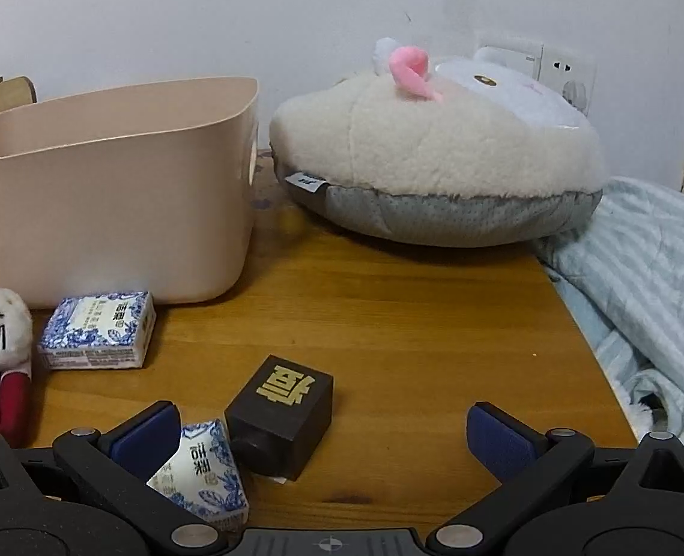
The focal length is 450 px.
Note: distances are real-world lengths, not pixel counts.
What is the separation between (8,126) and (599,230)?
59.0cm

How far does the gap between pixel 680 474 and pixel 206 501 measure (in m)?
0.152

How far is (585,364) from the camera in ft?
0.803

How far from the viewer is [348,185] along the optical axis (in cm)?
30.1

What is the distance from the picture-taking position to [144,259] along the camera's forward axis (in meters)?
0.240

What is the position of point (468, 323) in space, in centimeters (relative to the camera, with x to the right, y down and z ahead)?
(8.0, 2.8, 27.4)

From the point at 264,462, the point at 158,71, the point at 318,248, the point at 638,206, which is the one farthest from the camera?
the point at 158,71

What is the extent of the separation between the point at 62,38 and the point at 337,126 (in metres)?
0.465

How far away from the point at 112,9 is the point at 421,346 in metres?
0.551

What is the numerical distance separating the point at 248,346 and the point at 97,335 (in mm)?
86

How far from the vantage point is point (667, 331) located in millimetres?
282

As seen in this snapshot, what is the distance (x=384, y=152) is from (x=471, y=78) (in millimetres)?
103

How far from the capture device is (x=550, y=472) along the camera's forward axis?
7.2 centimetres

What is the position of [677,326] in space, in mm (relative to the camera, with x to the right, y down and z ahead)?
(267, 34, 282)

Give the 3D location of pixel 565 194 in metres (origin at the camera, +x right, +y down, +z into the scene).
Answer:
(0.161, -0.062, 0.291)

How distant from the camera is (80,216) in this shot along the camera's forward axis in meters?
0.215

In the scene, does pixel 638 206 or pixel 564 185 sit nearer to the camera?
pixel 564 185

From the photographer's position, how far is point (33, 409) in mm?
192

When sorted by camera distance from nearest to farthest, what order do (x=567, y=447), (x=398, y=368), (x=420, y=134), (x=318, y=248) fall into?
(x=567, y=447) < (x=398, y=368) < (x=420, y=134) < (x=318, y=248)

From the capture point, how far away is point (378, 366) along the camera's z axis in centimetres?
23.9

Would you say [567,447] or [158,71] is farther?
[158,71]

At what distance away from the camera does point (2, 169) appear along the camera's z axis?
0.613ft

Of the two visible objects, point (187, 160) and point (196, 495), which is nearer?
point (196, 495)
